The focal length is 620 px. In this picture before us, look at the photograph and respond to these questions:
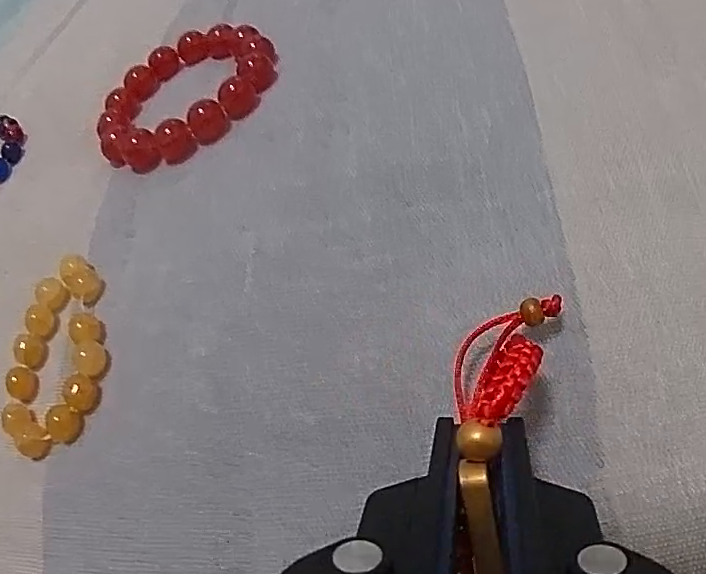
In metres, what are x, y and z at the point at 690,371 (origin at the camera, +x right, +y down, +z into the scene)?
(0.075, 0.019, 0.123)

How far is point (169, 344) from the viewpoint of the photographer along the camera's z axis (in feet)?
0.538

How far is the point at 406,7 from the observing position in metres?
0.223

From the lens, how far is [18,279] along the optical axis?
196 millimetres

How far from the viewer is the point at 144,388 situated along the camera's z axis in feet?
0.521

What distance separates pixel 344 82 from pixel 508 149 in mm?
67

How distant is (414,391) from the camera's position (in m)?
0.139

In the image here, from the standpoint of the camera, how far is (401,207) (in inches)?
6.61

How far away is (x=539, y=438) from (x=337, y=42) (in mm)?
163

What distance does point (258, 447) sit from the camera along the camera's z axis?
0.466 feet

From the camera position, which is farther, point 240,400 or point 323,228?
point 323,228

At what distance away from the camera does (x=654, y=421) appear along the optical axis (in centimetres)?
12.0

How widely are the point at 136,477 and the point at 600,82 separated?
17.8 cm

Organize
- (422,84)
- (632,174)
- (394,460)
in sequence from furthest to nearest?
(422,84)
(632,174)
(394,460)

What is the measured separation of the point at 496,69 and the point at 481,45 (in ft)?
0.050

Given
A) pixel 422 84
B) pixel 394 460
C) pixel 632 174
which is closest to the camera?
pixel 394 460

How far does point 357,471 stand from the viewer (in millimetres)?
133

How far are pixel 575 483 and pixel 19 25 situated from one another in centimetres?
41.1

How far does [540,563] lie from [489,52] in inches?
6.81

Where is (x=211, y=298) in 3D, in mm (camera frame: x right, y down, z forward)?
(-40, 3, 168)

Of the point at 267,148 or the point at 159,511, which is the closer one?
the point at 159,511

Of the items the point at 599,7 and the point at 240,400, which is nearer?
the point at 240,400

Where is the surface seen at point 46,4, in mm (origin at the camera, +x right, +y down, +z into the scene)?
(-215, -183, 346)
